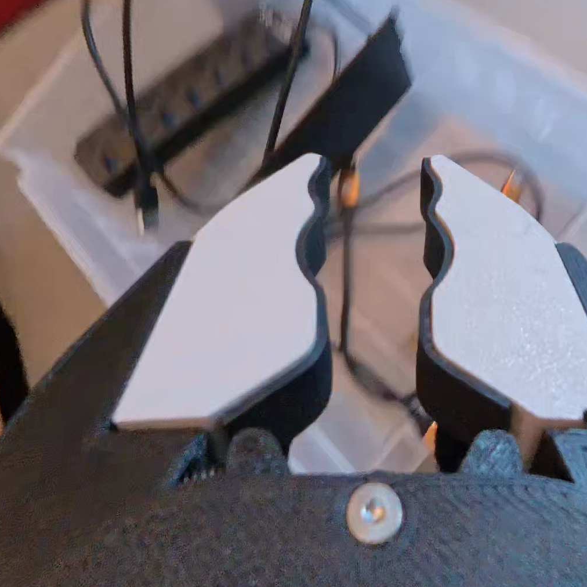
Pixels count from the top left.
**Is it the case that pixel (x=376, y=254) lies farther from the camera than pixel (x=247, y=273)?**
Yes

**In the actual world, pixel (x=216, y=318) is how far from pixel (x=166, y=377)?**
0.012 meters

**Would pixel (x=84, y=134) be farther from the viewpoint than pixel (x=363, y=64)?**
Yes

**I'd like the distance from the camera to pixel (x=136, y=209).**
0.309 meters

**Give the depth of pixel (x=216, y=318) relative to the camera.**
0.083 meters

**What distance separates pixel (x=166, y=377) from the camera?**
0.076 meters

